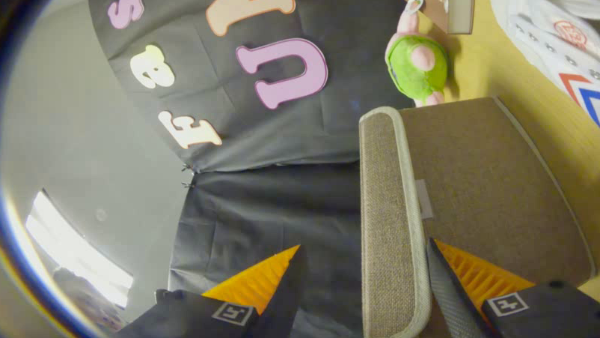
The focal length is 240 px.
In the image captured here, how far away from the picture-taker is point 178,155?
1577 mm

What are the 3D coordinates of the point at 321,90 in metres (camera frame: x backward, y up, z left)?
(-0.911, 0.349, -0.072)

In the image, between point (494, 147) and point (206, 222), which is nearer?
point (494, 147)

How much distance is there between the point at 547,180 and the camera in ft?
0.442

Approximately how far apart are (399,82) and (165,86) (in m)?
1.119

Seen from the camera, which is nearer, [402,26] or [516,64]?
[516,64]

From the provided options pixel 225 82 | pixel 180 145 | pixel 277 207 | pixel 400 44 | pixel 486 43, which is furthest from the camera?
pixel 180 145

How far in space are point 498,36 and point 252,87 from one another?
922 millimetres

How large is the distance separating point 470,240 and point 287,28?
84.0cm

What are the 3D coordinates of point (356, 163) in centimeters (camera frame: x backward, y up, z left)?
(-116.3, 2.8, -27.1)

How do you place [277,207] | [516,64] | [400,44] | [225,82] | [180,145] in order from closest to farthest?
[516,64] → [400,44] → [225,82] → [277,207] → [180,145]

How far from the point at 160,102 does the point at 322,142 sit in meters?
0.932

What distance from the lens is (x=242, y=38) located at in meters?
0.761

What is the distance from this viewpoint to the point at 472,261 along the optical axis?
9.6 centimetres

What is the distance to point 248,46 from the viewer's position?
2.596 feet

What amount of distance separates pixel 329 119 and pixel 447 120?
84.0 centimetres

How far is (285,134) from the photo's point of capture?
46.34 inches

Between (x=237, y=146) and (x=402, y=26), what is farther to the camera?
(x=237, y=146)

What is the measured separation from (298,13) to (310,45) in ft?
0.464

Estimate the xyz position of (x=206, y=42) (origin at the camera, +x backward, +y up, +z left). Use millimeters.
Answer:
(-793, 536, 407)

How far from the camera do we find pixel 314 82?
884 millimetres

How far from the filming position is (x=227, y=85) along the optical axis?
97.3cm

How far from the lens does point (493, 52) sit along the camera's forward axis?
0.195 metres
